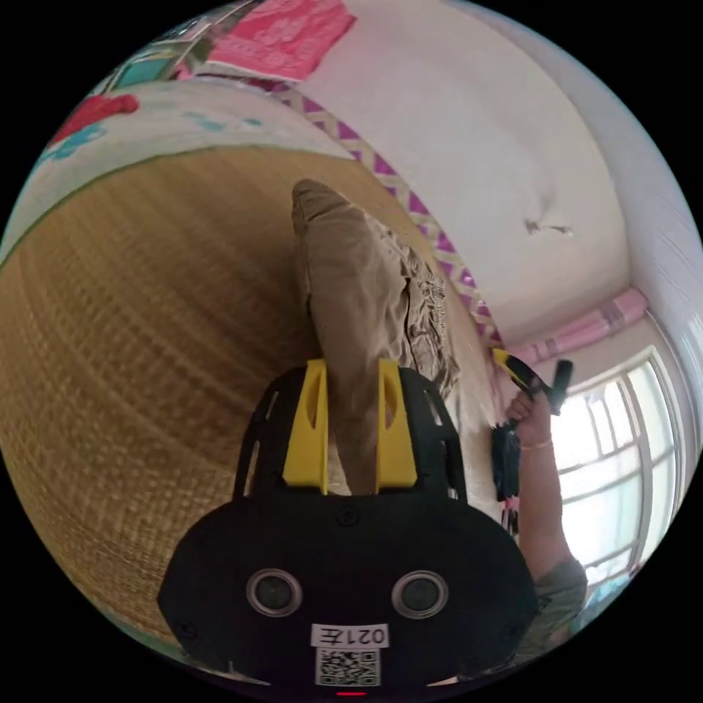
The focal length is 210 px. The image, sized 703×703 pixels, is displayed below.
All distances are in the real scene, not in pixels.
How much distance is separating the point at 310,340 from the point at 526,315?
3.083 metres

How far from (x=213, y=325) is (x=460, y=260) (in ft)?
7.883

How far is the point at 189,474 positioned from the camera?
0.524 ft

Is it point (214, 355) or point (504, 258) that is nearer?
point (214, 355)

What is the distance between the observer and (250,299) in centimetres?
29.0

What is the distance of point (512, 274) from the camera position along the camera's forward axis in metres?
1.863

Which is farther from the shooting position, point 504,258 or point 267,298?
point 504,258

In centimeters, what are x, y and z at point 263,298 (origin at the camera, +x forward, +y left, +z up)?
(30.9, 14.3, 9.7)

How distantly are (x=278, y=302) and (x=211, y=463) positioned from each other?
258mm

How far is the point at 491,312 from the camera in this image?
2320 mm

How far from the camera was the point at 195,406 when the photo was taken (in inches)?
7.58

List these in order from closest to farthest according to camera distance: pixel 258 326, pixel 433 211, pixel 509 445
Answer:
pixel 258 326 → pixel 509 445 → pixel 433 211

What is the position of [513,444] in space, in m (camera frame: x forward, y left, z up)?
(1.012, -1.027, -0.552)

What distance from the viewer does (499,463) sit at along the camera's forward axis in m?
1.031

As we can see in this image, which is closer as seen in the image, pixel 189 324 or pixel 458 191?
pixel 189 324

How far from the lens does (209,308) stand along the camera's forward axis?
0.239 metres

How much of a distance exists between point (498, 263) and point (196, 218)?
2.603 metres

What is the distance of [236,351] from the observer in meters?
0.251

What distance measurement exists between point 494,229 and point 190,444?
2556 millimetres

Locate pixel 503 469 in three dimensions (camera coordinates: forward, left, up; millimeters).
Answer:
(1004, -971, -717)

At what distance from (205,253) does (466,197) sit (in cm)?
221.5

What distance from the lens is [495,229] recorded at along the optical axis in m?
1.563

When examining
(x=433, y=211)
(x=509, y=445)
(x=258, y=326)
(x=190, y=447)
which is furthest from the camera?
(x=433, y=211)
